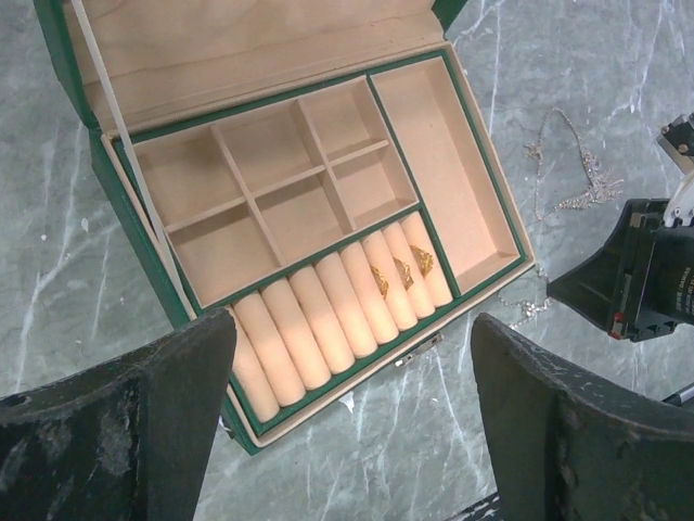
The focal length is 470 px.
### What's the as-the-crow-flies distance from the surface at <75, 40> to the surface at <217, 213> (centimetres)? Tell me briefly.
approx 9.4 centimeters

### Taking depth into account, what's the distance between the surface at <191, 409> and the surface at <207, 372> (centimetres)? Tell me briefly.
Somewhere around 1.2 centimeters.

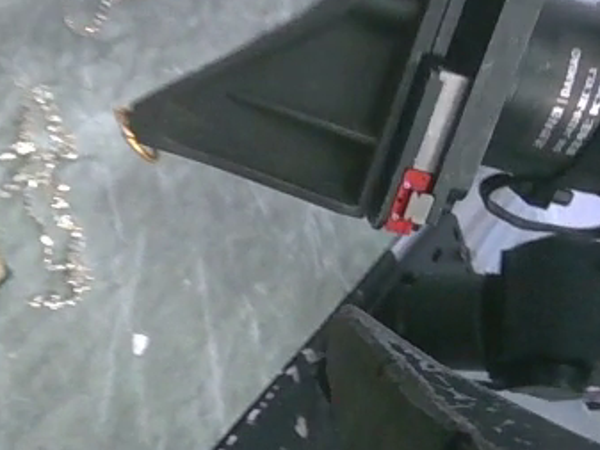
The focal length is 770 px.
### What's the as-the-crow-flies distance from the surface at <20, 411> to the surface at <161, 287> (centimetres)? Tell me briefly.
approx 9.5 centimeters

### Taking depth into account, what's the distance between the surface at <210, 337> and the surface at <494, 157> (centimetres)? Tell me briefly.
Somewhere around 19.8 centimeters.

